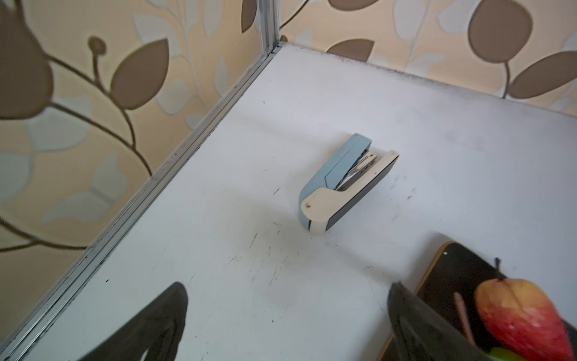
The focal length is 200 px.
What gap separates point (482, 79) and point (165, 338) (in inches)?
23.16

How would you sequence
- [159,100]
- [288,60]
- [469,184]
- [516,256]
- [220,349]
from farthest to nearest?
[288,60]
[159,100]
[469,184]
[516,256]
[220,349]

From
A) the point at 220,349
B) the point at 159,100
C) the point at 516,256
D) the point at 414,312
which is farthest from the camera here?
the point at 159,100

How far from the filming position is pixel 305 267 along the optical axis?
233 millimetres

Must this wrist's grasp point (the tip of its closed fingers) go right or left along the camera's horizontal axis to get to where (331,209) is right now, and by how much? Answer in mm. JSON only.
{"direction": "right", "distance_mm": 50}

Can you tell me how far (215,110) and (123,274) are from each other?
307mm

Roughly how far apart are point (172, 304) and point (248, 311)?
15.2 centimetres

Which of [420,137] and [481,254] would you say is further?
[420,137]

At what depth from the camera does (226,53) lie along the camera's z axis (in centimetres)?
41.0

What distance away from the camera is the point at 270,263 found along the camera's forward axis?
23.6cm

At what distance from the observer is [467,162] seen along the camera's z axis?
304 mm

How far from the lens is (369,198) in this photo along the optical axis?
27.6 cm

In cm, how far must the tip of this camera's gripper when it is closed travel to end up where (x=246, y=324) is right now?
14.9

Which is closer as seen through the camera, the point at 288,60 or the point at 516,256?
the point at 516,256

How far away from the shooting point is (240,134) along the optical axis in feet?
1.092

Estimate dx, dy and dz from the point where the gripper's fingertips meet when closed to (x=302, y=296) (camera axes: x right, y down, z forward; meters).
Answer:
(0.016, 0.067, 0.125)

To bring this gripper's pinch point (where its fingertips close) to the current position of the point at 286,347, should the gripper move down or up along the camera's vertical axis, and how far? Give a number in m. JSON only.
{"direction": "down", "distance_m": 0.103}

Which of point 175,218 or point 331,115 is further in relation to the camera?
point 331,115

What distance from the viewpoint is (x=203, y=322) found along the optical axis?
0.682ft

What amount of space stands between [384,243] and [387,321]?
0.076 metres

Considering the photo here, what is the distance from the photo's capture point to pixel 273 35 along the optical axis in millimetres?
490

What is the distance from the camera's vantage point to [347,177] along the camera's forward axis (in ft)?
0.832

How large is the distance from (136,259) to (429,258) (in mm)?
347

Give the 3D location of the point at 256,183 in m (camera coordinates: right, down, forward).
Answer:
(-0.045, 0.005, 0.288)

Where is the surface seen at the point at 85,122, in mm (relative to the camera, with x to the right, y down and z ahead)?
(-239, -63, 237)

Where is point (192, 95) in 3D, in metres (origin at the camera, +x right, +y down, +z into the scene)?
(-0.174, -0.145, 0.367)

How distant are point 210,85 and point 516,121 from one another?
55.6cm
